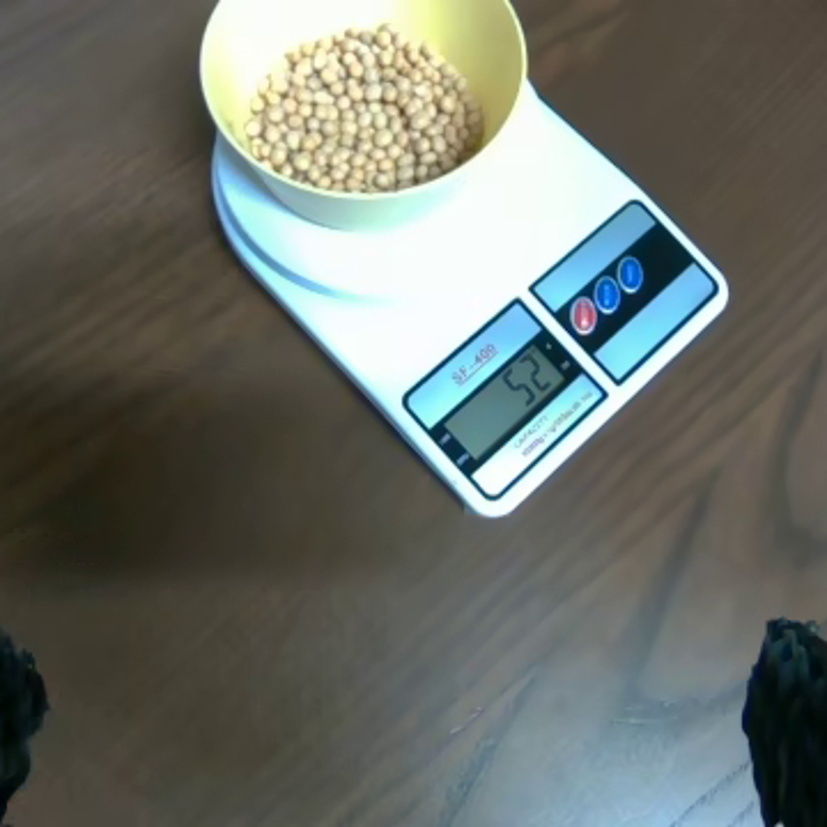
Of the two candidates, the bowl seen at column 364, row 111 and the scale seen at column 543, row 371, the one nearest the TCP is the scale.
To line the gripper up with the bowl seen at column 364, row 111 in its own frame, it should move 0.014 m left and 0.050 m up.
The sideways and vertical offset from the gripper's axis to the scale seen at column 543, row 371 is 0.059 m right and 0.046 m down.
